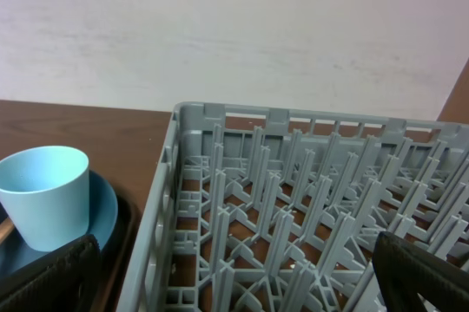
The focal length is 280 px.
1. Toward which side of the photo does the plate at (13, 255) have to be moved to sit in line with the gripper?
right
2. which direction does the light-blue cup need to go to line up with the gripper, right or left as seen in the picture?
right
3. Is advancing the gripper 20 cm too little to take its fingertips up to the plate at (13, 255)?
No
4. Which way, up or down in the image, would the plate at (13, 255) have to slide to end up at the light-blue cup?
up
